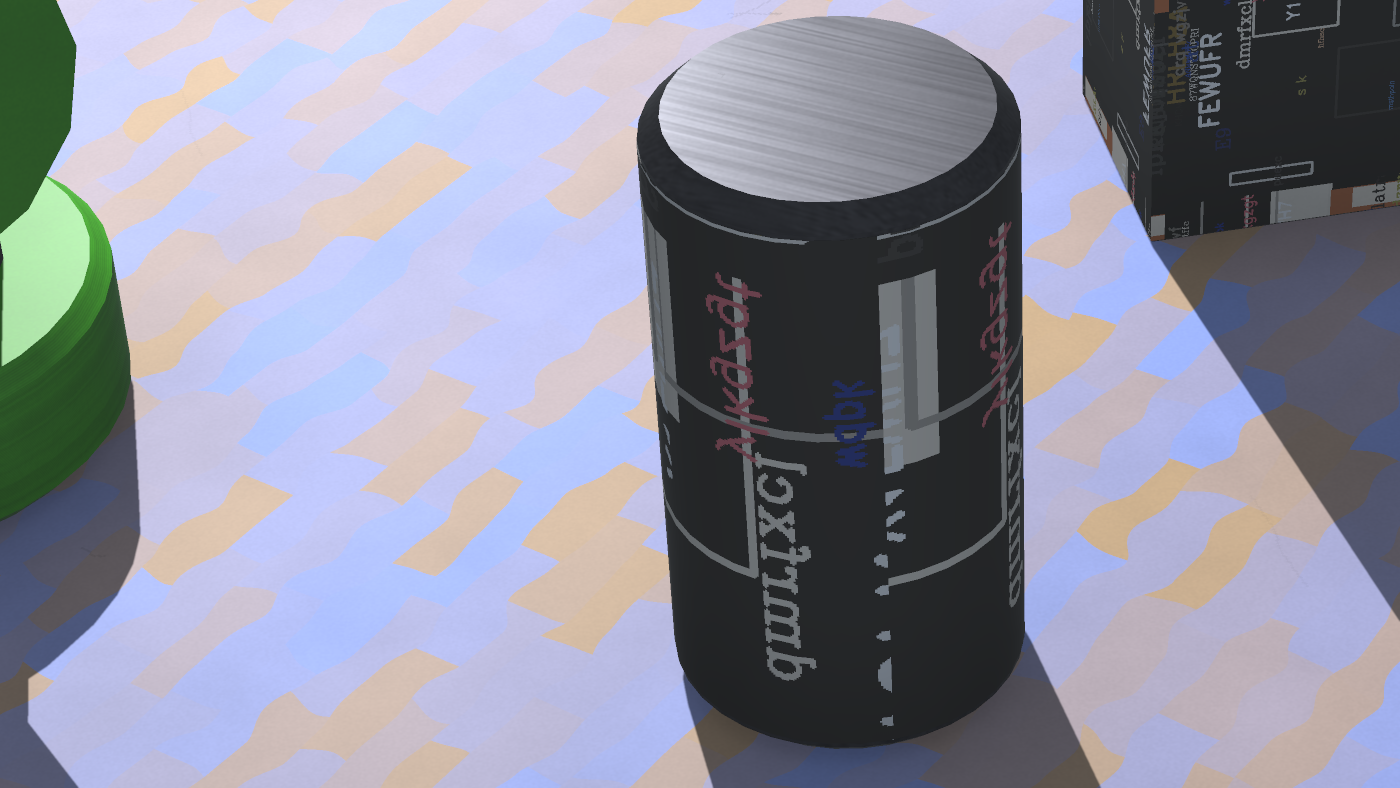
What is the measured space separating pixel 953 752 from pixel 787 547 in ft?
0.190

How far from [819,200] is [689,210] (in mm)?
23

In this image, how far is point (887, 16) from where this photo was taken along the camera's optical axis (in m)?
0.934

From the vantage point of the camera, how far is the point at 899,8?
3.073 feet

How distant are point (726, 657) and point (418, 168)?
8.10 inches

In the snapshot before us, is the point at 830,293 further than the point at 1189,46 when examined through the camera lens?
No

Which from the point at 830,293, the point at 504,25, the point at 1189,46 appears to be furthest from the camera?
the point at 504,25

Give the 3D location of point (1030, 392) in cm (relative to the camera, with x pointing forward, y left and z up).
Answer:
(81.6, -6.8, 0.0)

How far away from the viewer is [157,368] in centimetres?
83.9

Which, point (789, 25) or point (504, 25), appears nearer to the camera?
point (789, 25)

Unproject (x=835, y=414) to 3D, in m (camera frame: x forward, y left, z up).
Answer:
(0.682, -0.023, -0.004)

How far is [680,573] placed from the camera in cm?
72.9

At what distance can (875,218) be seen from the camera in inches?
25.97

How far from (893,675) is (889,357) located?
0.071 metres

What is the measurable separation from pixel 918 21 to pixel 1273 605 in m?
0.222

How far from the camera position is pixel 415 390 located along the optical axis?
828 mm

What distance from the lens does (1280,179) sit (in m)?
0.851

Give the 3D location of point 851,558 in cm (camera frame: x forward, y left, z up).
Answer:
(70.1, -2.7, -2.9)

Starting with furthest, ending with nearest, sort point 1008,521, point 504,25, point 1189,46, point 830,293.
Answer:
point 504,25 > point 1189,46 > point 1008,521 > point 830,293

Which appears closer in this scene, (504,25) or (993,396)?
(993,396)

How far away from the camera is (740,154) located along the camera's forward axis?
672 mm

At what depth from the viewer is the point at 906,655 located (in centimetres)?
71.7

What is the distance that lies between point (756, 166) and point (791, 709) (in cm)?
11.1
